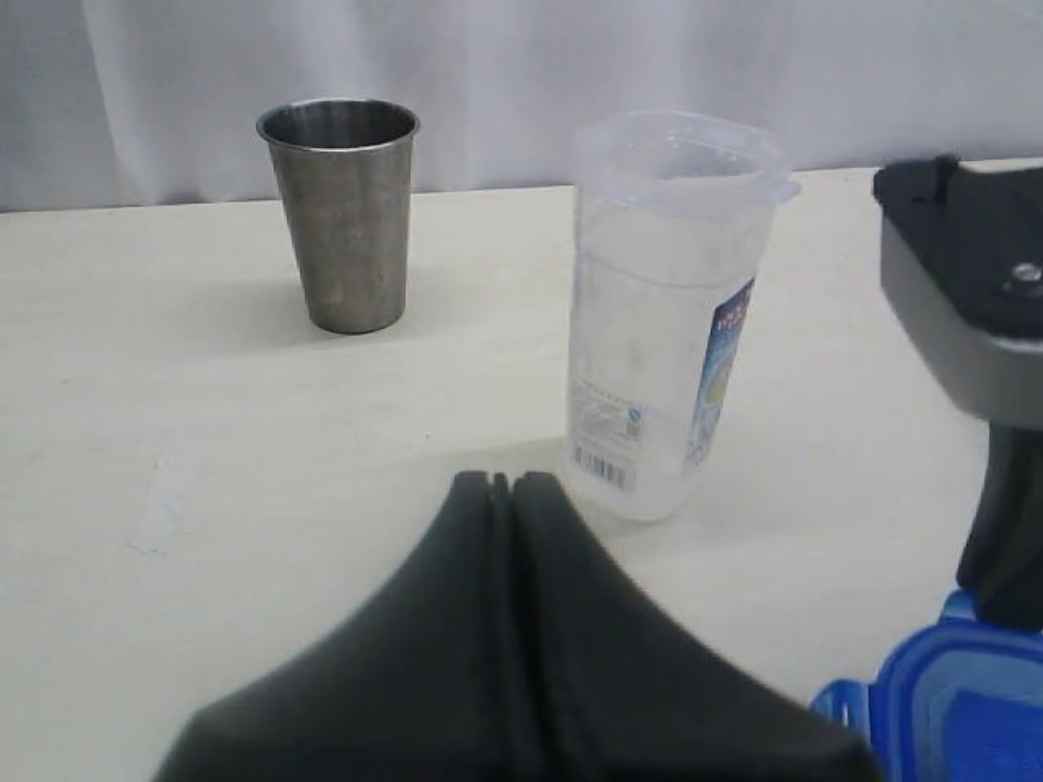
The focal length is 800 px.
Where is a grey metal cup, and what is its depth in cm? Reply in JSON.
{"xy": [343, 153], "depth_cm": 42.6}
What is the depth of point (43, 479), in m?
0.39
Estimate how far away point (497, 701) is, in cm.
6.2
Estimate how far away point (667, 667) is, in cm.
6.7
